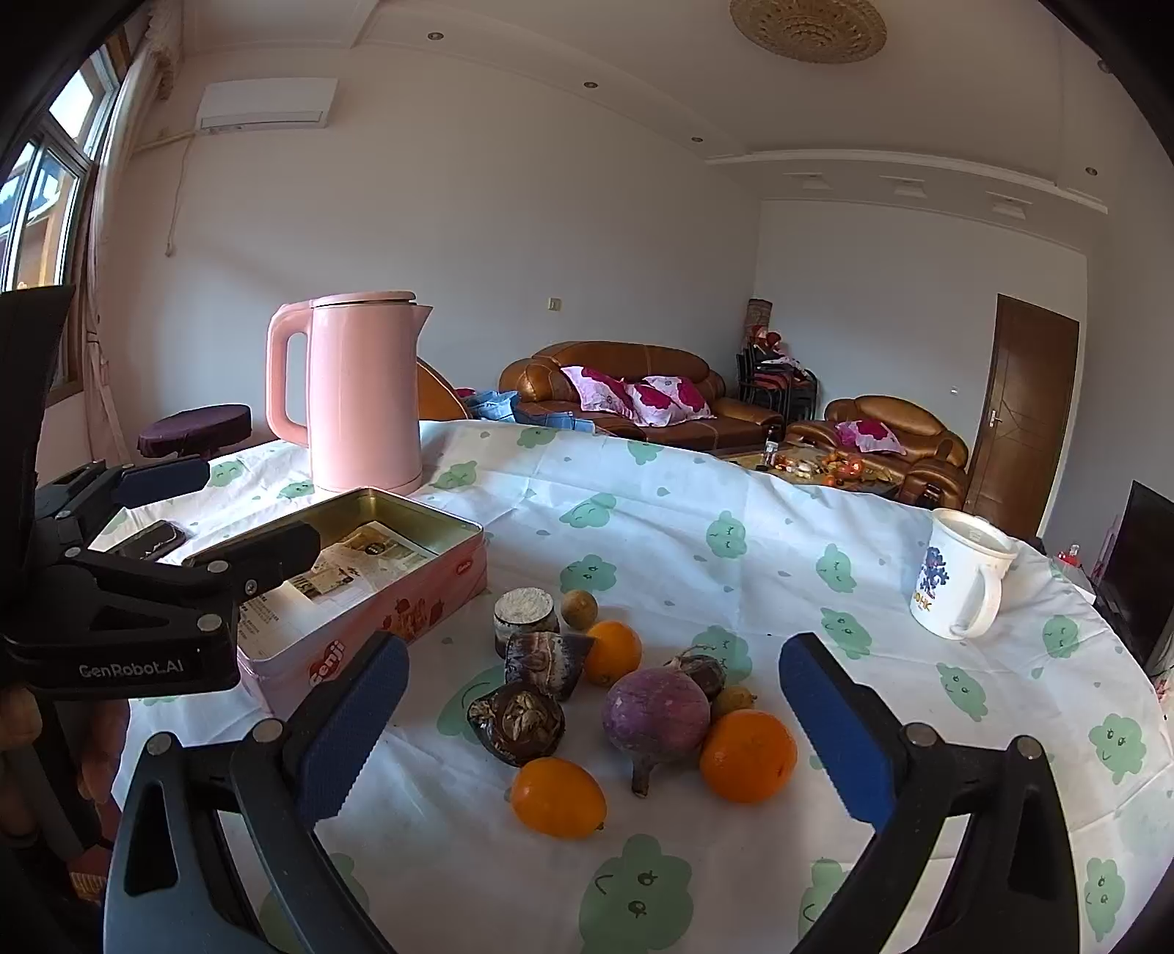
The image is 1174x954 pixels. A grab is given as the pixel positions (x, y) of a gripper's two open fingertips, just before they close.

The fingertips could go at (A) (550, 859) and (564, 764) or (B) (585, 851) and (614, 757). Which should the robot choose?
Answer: A

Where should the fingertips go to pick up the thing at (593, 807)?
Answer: [[497, 826], [608, 790]]

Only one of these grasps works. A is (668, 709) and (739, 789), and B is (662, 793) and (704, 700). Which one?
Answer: B

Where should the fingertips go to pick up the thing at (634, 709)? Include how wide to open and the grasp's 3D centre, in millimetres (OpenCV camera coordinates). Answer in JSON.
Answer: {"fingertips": [[677, 786], [713, 713]], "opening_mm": 54, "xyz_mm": [51, 117, 193]}

